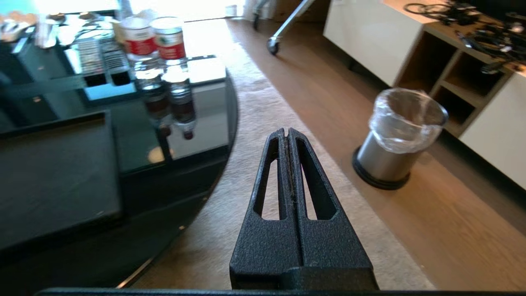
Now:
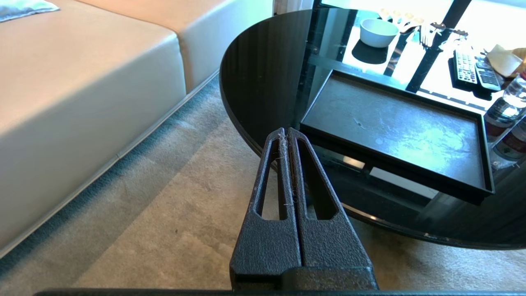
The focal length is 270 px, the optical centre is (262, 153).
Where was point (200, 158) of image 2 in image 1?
hidden
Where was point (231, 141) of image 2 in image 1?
hidden
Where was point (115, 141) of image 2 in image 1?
hidden
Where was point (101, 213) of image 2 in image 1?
hidden
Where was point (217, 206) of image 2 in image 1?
hidden
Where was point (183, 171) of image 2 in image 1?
hidden
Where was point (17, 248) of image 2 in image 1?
out of view
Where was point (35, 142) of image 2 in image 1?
out of view
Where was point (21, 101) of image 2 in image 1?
out of view
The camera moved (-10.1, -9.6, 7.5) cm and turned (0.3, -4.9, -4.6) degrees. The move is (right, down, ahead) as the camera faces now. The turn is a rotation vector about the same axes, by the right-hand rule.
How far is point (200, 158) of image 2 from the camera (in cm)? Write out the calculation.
In image 1: hidden, so can't triangulate
Estimated depth ≈ 106.3 cm
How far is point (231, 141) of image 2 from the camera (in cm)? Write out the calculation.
In image 1: hidden, so can't triangulate
Estimated depth ≈ 113.4 cm
